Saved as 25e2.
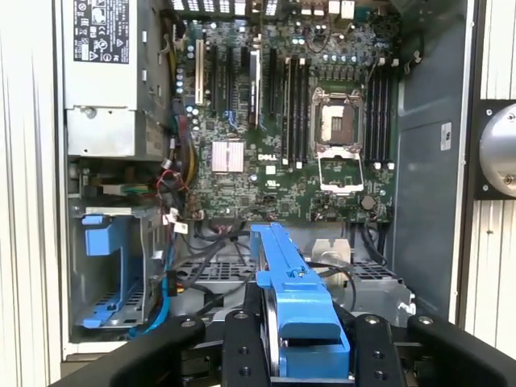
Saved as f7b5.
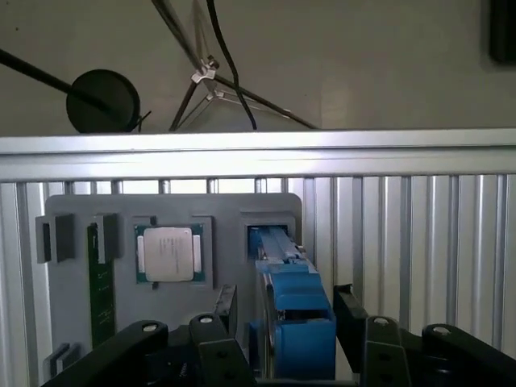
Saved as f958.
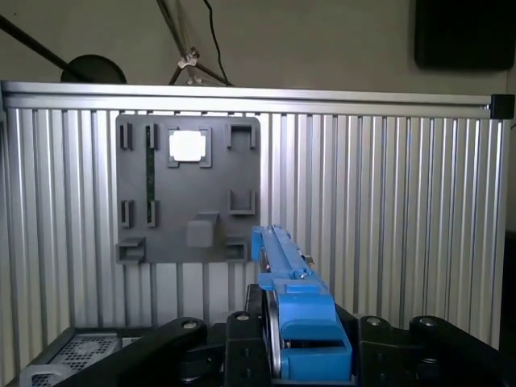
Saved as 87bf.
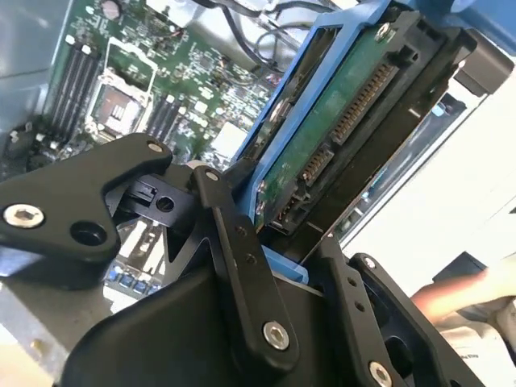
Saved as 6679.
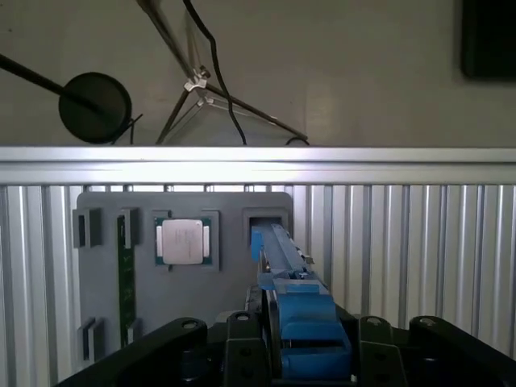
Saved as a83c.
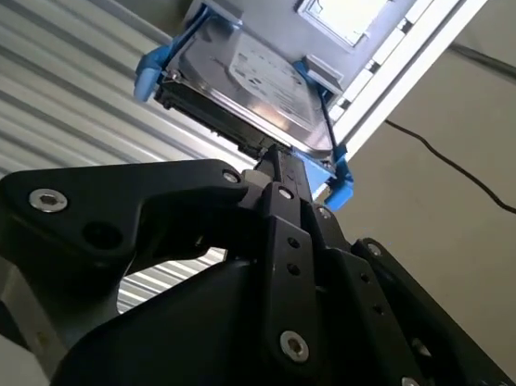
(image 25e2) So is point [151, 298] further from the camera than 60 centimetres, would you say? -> no
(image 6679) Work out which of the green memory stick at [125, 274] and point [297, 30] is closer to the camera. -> the green memory stick at [125, 274]
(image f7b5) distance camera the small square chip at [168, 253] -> 24.6 centimetres
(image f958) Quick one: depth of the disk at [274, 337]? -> 11.4 centimetres
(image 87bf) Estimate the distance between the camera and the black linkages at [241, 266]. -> 7.8 centimetres
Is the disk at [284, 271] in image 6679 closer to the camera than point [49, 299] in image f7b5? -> yes
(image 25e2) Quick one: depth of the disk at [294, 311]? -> 10.4 centimetres
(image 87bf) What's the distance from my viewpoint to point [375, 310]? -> 11.0 centimetres
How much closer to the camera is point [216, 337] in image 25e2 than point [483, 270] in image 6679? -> 22.6 centimetres
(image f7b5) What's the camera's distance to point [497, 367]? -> 8.6 centimetres
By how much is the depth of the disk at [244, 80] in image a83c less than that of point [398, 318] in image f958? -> 32.0 centimetres
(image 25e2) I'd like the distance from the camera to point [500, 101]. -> 51.0 centimetres
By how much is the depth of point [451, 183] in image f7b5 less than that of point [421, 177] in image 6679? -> 6.2 centimetres
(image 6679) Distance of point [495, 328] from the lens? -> 33.4 centimetres
